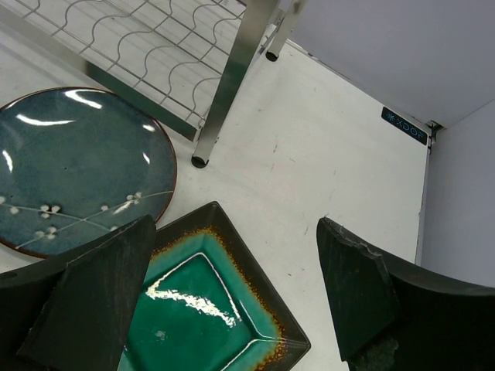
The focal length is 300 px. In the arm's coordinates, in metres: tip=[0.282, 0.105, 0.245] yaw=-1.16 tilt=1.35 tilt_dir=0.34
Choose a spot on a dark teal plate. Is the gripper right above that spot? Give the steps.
Dark teal plate: pixel (210, 313)
Going straight down, the gripper lands at: (180, 285)
Gap right in the image ≈ 0.037 m
Gap up in the image ≈ -0.028 m
Image right, in the arm's axes = (cos(yaw), sin(yaw)) = (cos(-1.16), sin(-1.16)) = (0.399, -0.917)
Image up, in the arm's axes = (-sin(yaw), cos(yaw)) = (0.917, 0.399)
Move = gap right × image right + gap up × image up = 0.037 × (0.399, -0.917) + (-0.028) × (0.917, 0.399) = (-0.011, -0.045) m
Target = tip + move = (0.282, 0.105) + (-0.011, -0.045) = (0.271, 0.060) m
Distance to move = √((-0.011)² + (-0.045)²) = 0.046 m
Lined up (within 0.02 m)? 0.046 ≥ 0.02, so no
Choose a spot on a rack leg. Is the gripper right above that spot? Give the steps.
Rack leg: pixel (258, 13)
Going straight down, the gripper lands at: (180, 285)
Gap right in the image ≈ 0.011 m
Gap up in the image ≈ 0.156 m
Image right, in the arm's axes = (cos(yaw), sin(yaw)) = (cos(-1.16), sin(-1.16)) = (0.399, -0.917)
Image up, in the arm's axes = (-sin(yaw), cos(yaw)) = (0.917, 0.399)
Move = gap right × image right + gap up × image up = 0.011 × (0.399, -0.917) + 0.156 × (0.917, 0.399) = (0.147, 0.052) m
Target = tip + move = (0.282, 0.105) + (0.147, 0.052) = (0.429, 0.157) m
Distance to move = √(0.147² + 0.052²) = 0.156 m
Lined up (within 0.02 m)? 0.156 ≥ 0.02, so no
